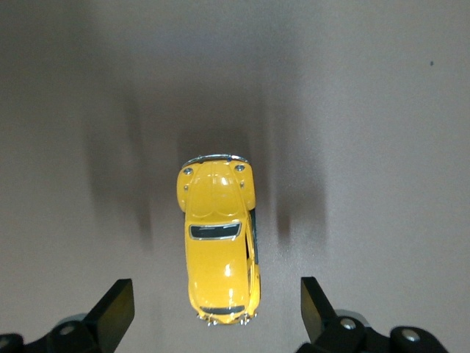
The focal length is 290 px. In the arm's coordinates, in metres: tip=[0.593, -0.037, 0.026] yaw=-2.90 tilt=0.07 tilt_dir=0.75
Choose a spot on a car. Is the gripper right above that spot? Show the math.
Car: pixel (219, 243)
Where the gripper would land: (218, 281)
Gap right in the image ≈ 0.003 m
Gap up in the image ≈ 0.030 m
Image right, in the arm's axes = (cos(yaw), sin(yaw)) = (cos(-2.90), sin(-2.90)) = (-0.971, -0.239)
Image up, in the arm's axes = (-sin(yaw), cos(yaw)) = (0.239, -0.971)
Move = gap right × image right + gap up × image up = 0.003 × (-0.971, -0.239) + 0.030 × (0.239, -0.971) = (0.004, -0.030) m
Target = tip + move = (0.593, -0.037) + (0.004, -0.030) = (0.597, -0.067) m
Distance to move = √(0.004² + (-0.030)²) = 0.030 m
Lined up (within 0.02 m)? 0.030 ≥ 0.02, so no
